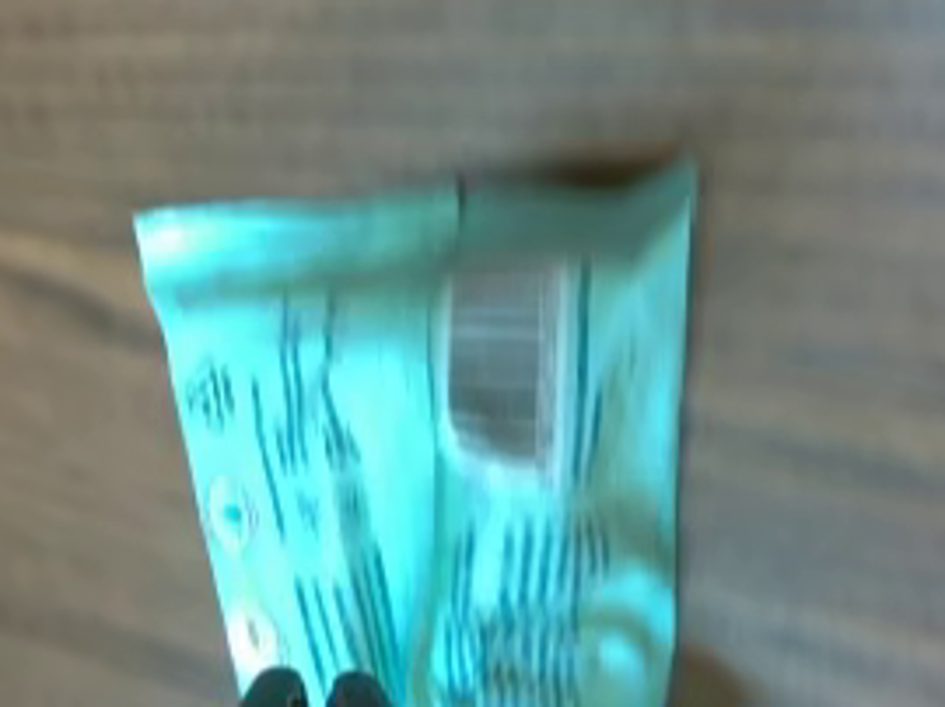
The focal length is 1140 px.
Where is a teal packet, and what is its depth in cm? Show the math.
Pixel: (428, 337)
Edge pixels: (215, 571), (673, 557)
Apparent span = √((673 − 215)² + (571 − 557)²) = 458 px
True span ≈ 7.3 cm
Distance = focal length × true span / apparent span = 1140 × 7.3 / 458 = 18.2 cm
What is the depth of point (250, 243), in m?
0.177
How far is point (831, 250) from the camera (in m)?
0.151
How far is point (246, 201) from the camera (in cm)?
17.7
